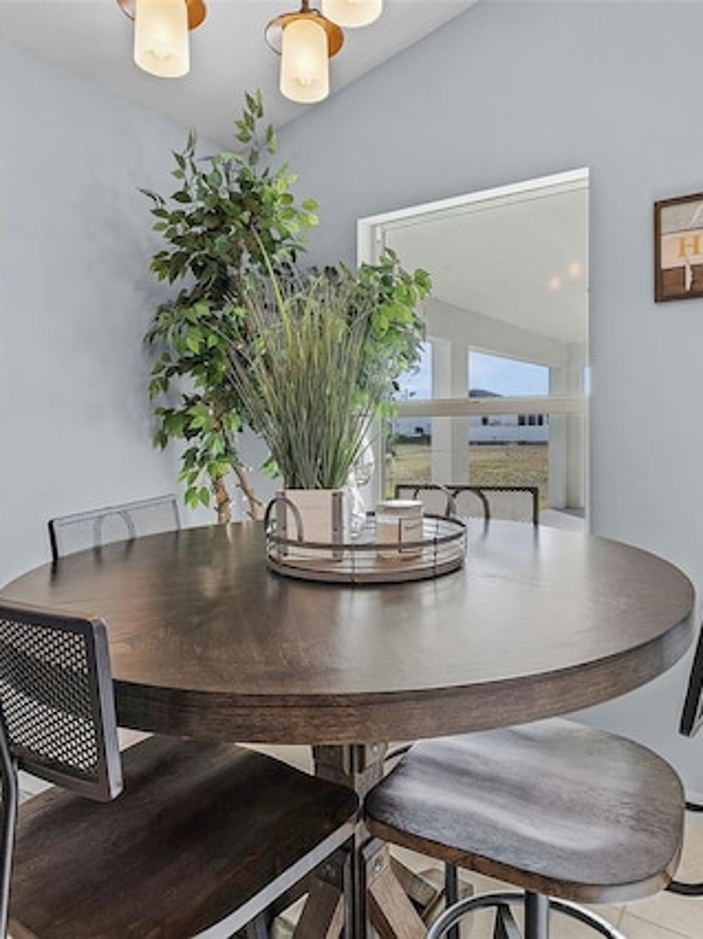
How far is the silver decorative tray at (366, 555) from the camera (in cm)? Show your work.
Endpoints: (269, 565), (468, 544)
True span ≈ 37.6 cm
Apparent span = √((468 − 269)² + (565 − 544)²) = 200 px
Focal length ≈ 680 px
Depth = focal length × true span ÷ apparent span = 680 × 37.6 ÷ 200 = 127.8 cm
